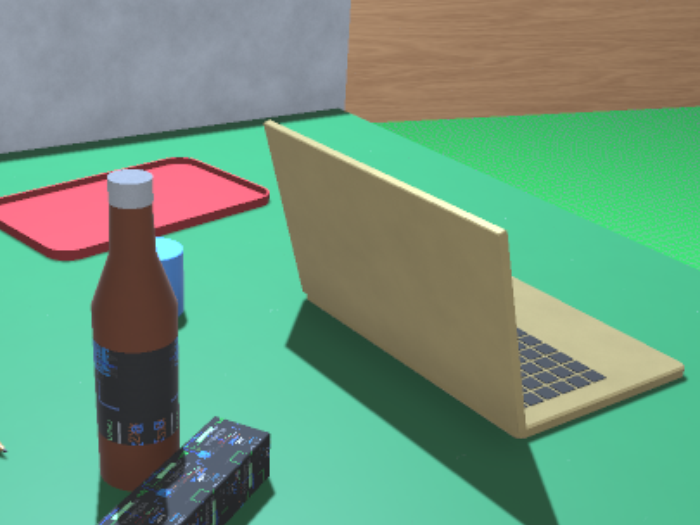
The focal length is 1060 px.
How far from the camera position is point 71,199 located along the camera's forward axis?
1285 millimetres

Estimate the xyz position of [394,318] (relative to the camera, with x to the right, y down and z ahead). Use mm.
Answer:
(39, 49, 932)

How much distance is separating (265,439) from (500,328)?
0.194 m

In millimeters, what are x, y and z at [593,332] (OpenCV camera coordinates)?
(230, 66, 1014)

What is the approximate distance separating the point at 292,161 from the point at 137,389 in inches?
12.08

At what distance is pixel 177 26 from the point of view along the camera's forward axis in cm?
152.4

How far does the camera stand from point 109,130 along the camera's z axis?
152.1 centimetres

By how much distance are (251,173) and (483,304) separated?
67.3 cm

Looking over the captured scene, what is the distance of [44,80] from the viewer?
1.439 m

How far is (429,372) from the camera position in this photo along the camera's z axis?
0.925m

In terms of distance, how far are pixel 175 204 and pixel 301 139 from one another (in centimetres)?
40.2

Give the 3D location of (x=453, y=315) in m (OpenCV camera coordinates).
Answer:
(0.082, 0.042, 0.847)

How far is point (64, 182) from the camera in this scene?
1314mm

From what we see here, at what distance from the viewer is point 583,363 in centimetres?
95.6

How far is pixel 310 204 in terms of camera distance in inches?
38.03

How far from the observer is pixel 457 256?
80.3 cm

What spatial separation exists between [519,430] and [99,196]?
0.672 metres
